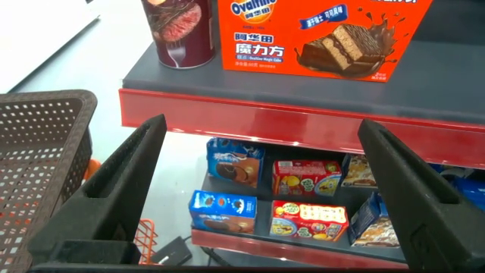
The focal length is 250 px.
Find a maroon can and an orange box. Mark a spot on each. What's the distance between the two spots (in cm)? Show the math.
Maroon can: pixel (179, 18), depth ≈ 23.3 cm
Orange box: pixel (341, 39), depth ≈ 22.4 cm
Difference in the image plane ≈ 15.1 cm
Depth difference = 23.3 - 22.4 = 0.9 cm
Straight-line distance = √(difference in the image plane² + depth difference²) = √(15.1² + 0.9²) = 15.1 cm
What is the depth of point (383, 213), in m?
0.417
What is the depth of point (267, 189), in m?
0.599
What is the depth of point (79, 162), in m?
0.306
